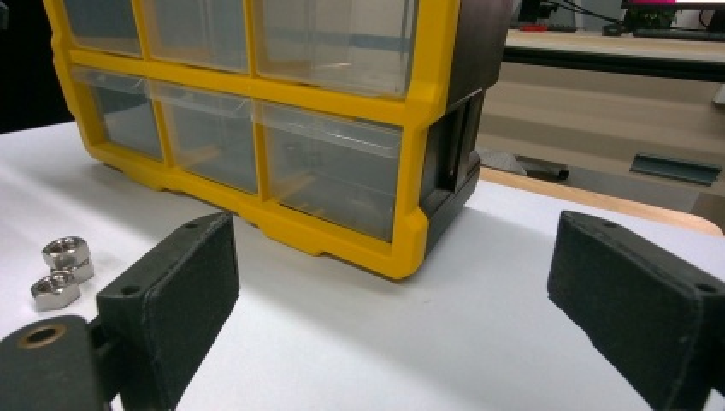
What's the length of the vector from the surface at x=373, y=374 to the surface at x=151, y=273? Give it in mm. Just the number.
149
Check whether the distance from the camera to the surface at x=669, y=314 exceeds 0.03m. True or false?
True
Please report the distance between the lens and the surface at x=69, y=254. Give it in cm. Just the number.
23.2
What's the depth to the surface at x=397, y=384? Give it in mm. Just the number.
184
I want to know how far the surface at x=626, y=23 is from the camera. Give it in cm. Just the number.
140.2
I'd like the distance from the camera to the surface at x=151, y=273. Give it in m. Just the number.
0.067
